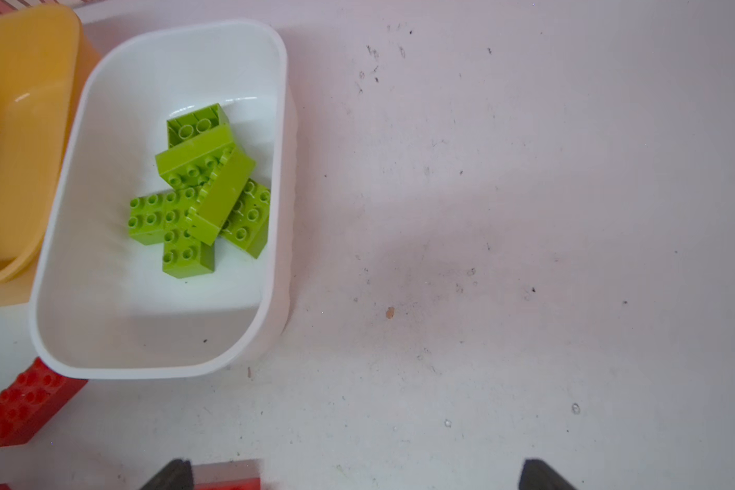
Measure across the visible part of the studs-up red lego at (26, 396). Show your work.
Actual size ≈ 3.7 cm
Endpoints: (13, 383), (49, 419)
Size in pixels = √((49 - 13)² + (419 - 383)²) = 51 px
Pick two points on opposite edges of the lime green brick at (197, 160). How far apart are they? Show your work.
Actual size ≈ 6.2 cm
Endpoints: (162, 177), (234, 143)
Size in pixels = √((234 - 162)² + (177 - 143)²) = 80 px
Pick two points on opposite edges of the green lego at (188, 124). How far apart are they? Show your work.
Actual size ≈ 5.0 cm
Endpoints: (167, 134), (223, 110)
Size in pixels = √((223 - 167)² + (134 - 110)²) = 61 px
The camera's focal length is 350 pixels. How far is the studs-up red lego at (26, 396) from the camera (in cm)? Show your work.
Depth = focal length · actual size / size in pixels = 350 · 3.7 / 51 = 25.4 cm
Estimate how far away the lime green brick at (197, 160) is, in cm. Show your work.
Depth = focal length · actual size / size in pixels = 350 · 6.2 / 80 = 27.1 cm
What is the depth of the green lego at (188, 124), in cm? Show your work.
Depth = focal length · actual size / size in pixels = 350 · 5.0 / 61 = 28.7 cm
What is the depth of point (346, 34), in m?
0.327
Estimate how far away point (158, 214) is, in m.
0.276
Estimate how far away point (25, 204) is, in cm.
33.1
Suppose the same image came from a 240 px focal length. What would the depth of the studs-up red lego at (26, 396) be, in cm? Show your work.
Depth = focal length · actual size / size in pixels = 240 · 3.7 / 51 = 17.4 cm
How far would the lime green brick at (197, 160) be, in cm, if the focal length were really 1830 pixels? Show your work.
Depth = focal length · actual size / size in pixels = 1830 · 6.2 / 80 = 141.8 cm
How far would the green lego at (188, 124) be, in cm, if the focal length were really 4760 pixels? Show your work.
Depth = focal length · actual size / size in pixels = 4760 · 5.0 / 61 = 390.2 cm
